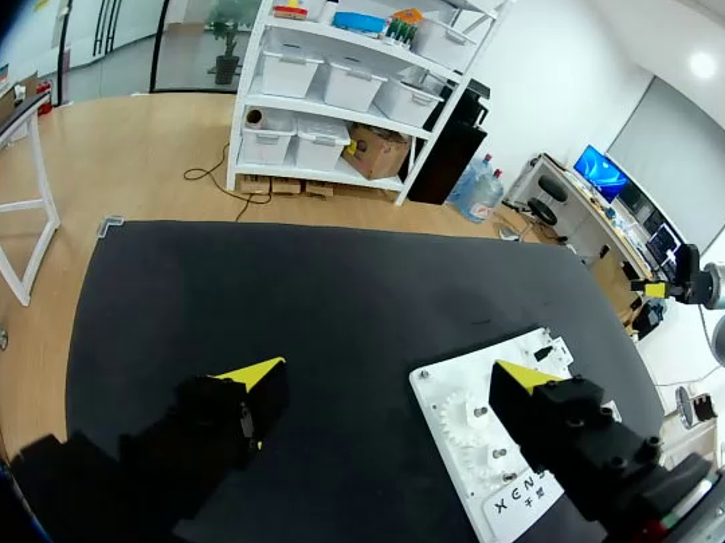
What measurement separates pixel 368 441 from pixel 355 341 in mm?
108

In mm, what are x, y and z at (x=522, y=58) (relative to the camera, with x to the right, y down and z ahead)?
(1153, -1589, 1393)

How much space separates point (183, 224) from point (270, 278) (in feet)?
0.46

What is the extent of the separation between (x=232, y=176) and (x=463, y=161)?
148.1 cm

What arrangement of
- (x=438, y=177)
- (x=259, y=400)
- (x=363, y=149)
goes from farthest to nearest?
(x=438, y=177) > (x=363, y=149) > (x=259, y=400)

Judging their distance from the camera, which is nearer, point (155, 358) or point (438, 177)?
point (155, 358)

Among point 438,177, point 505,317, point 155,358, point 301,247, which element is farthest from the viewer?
point 438,177

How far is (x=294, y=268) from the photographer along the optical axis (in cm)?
32.9

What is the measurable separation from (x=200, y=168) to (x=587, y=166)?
3.46 metres

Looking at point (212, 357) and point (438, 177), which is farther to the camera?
point (438, 177)

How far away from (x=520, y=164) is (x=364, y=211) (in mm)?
1690

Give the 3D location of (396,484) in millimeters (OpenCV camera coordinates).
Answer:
(26, 197, 205)

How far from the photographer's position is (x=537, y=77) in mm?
1513

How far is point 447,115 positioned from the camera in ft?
4.58

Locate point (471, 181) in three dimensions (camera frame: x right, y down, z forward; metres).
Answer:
(0.805, -0.668, 1.914)

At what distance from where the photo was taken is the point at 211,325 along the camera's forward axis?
0.24 m

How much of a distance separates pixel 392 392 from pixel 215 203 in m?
1.38

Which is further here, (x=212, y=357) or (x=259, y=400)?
(x=212, y=357)

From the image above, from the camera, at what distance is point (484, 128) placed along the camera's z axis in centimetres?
188.0

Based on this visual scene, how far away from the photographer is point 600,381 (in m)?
0.39

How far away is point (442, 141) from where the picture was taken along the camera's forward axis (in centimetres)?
159.6

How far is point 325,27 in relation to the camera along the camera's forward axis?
0.91m

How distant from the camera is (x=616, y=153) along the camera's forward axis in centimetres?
198.2
